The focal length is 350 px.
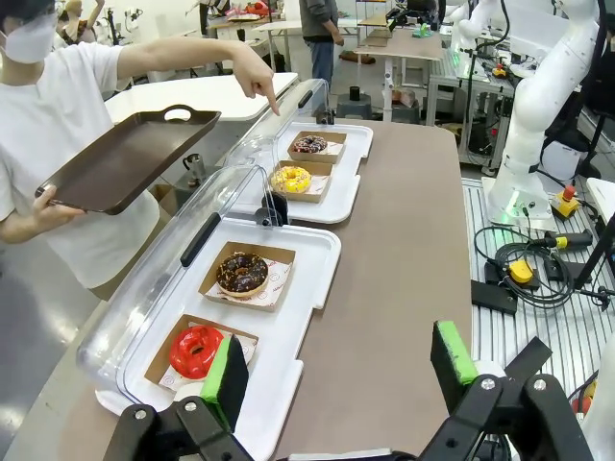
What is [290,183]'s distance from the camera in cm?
79.6

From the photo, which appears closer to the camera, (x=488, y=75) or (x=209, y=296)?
(x=209, y=296)

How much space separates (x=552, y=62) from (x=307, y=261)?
0.748 meters

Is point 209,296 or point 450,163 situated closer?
point 209,296

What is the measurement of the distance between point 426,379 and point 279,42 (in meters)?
4.072

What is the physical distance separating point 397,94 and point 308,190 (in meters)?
1.935

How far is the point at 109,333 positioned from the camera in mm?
411

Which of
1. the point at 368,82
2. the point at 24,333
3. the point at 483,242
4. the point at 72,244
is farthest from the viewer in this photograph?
the point at 368,82

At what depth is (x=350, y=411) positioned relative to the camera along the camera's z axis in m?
0.446

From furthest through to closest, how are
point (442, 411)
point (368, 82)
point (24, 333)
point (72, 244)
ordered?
point (368, 82), point (24, 333), point (72, 244), point (442, 411)

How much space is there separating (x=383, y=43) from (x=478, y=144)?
1047mm

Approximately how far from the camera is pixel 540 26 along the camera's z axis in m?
1.513

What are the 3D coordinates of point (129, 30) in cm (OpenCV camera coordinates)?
(-199.8, -242.4, 321.6)

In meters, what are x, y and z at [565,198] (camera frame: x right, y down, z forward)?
(0.807, -0.120, 0.842)

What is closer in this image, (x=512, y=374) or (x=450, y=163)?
(x=512, y=374)

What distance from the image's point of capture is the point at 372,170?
36.41 inches

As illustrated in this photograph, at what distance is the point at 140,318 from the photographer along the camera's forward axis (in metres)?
0.439

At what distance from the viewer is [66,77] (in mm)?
505

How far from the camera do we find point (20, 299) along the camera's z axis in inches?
64.08

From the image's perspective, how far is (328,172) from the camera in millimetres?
879

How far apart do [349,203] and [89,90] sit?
0.605m

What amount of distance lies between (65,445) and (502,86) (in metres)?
2.532

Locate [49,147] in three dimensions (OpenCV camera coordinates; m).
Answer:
(-0.461, -0.166, 0.509)
